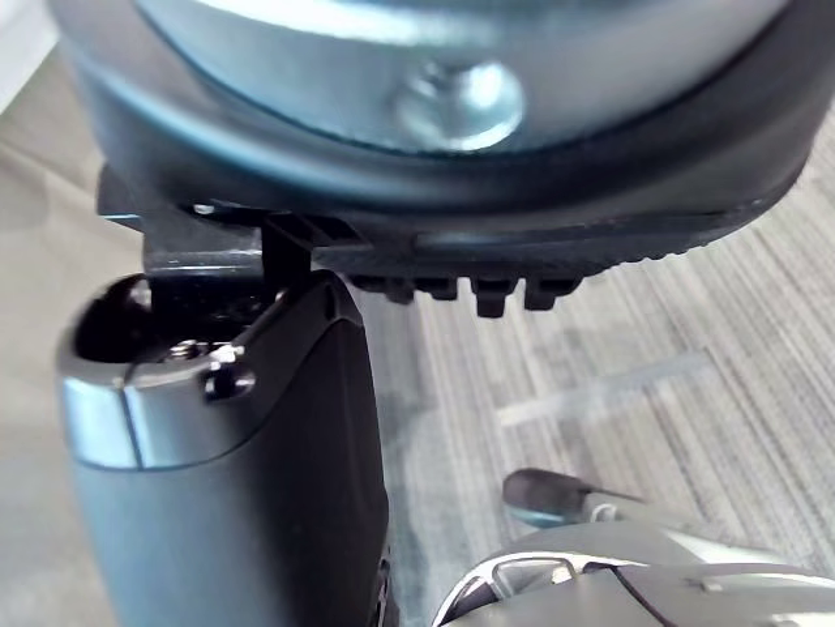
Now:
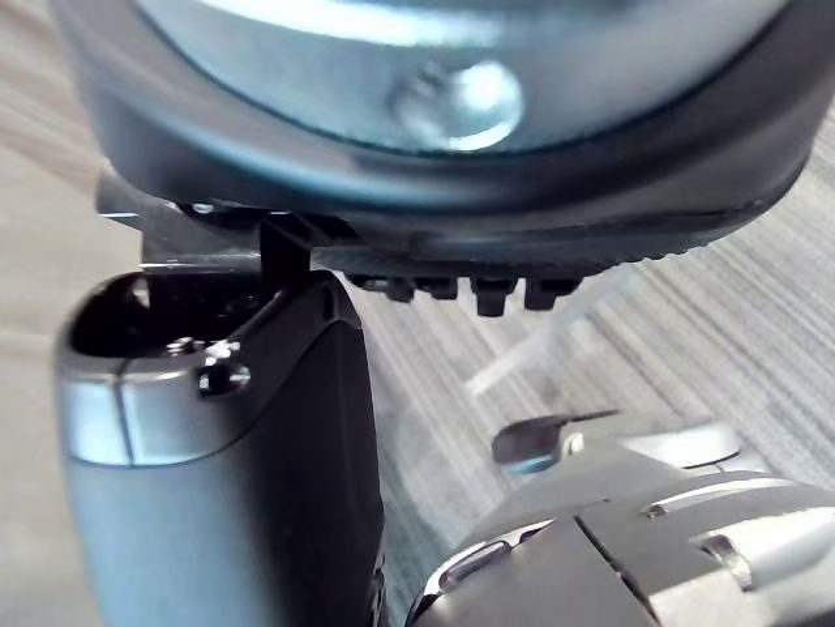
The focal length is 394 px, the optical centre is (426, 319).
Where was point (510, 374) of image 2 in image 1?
[545, 418]
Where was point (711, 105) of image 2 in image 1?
on the gripper
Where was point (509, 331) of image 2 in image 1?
[557, 375]
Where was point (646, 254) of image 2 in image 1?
on the gripper
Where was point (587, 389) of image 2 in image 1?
[620, 465]
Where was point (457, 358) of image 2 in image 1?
[497, 382]
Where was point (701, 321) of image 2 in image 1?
[763, 441]
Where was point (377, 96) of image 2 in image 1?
moved
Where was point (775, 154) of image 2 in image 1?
on the gripper
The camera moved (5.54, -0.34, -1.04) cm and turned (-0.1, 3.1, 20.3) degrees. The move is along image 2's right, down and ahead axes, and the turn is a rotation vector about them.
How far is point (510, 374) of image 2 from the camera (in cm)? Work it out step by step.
Match in image 1: (545, 418)
Lens distortion: small
Corrected for the turn = (545, 418) rotated by (0.1, -3.1, -20.3) degrees = (549, 373)
Shift in x = 549 - 510 = 39 px
Pixels from centre = 549 - 426 = 123 px
Depth = (focal length * move right - pixels from centre * move ahead) / shift = (394 * 5.54 - 123 * (-1.04)) / 39 = (2182.76 - (-127.92)) / 39 = 2310.68 / 39 = 59.2 cm
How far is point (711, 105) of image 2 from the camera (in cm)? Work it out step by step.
Match in image 1: it moves with the camera, so can't triangulate
Depth by eye ≈ 5.2 cm
